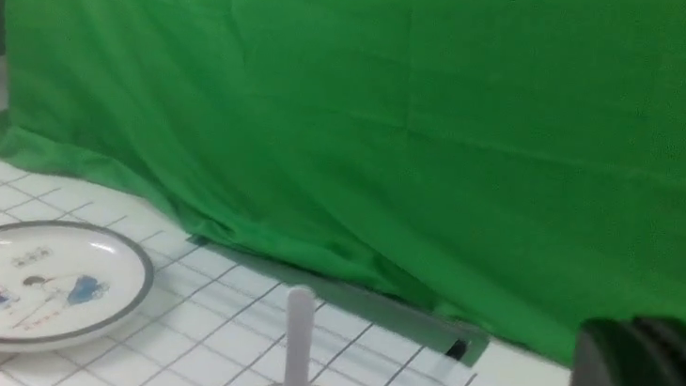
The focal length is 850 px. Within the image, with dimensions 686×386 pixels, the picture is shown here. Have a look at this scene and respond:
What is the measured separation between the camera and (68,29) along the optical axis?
0.893 meters

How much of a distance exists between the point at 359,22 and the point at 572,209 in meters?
0.232

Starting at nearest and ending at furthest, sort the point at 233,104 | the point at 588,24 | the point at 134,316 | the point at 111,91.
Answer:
the point at 588,24, the point at 134,316, the point at 233,104, the point at 111,91

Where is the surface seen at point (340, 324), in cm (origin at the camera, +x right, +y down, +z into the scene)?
(-0.2, 11.1, 72.6)

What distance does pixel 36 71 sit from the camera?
933 millimetres

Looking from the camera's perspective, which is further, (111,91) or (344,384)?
(111,91)

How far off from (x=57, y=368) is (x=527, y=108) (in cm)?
40.8

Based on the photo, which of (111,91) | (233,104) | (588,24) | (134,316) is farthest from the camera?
(111,91)

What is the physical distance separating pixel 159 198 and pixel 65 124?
15.6 centimetres

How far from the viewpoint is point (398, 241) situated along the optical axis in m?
0.758

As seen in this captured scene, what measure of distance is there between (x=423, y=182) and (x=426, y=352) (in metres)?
0.142

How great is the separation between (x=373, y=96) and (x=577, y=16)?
184 mm

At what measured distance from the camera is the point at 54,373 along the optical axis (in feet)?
2.086

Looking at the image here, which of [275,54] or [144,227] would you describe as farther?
[144,227]

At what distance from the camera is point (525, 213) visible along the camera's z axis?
69.2 centimetres

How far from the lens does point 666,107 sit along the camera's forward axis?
61.2cm

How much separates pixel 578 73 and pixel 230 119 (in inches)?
13.09

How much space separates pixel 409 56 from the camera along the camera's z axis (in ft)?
2.291

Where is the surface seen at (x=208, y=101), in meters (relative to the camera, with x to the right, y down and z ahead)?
(-0.130, -0.088, 0.818)

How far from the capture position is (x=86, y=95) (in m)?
0.911

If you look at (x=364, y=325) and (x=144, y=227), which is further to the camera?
(x=144, y=227)

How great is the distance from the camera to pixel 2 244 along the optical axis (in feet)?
2.503

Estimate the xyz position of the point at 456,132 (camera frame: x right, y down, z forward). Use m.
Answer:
(0.093, -0.050, 0.700)
